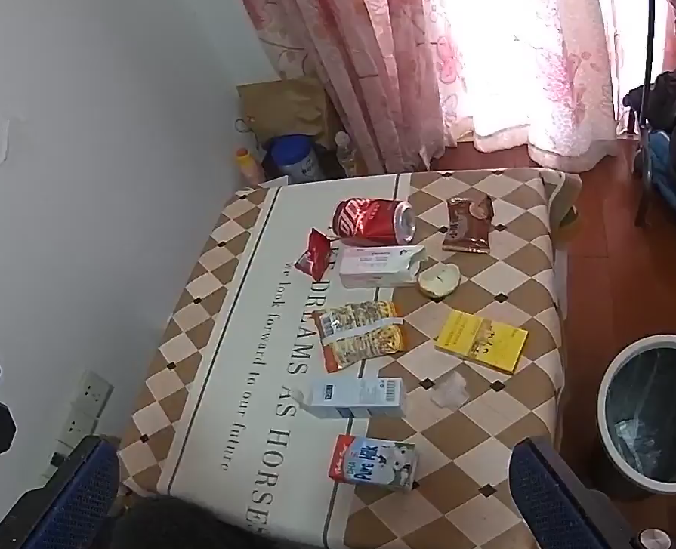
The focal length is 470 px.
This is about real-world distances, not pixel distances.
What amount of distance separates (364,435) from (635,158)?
1.151m

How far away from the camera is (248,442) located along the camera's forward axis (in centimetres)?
54.2

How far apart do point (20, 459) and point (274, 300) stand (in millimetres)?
648

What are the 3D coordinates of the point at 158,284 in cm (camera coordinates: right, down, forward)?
(-45.5, 2.1, 112.4)

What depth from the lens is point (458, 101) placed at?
51.05 inches

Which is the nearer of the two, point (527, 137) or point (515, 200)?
point (515, 200)

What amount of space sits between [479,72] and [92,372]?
125.9 centimetres

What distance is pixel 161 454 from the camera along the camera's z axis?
0.567 m

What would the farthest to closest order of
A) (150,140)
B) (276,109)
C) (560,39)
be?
(276,109) > (150,140) > (560,39)

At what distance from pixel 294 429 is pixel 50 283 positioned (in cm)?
64.3

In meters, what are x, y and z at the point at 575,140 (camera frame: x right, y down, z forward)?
(0.661, -0.379, 1.144)

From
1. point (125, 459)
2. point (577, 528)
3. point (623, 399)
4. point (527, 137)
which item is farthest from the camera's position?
point (527, 137)

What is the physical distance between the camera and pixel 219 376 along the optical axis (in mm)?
620

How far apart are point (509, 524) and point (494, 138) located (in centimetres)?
120.6

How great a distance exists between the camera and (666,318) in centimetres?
86.5

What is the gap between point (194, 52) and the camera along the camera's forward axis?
1.212 metres

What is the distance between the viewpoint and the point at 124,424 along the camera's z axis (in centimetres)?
100.5

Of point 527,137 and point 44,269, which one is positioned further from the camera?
point 527,137

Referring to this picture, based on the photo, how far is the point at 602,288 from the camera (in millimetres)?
971

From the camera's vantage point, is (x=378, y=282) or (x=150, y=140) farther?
(x=150, y=140)

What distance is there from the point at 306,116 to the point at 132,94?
546 millimetres

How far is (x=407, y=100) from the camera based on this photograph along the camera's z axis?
1.212 metres

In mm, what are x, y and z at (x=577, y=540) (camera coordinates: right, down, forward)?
(49, 52, 74)
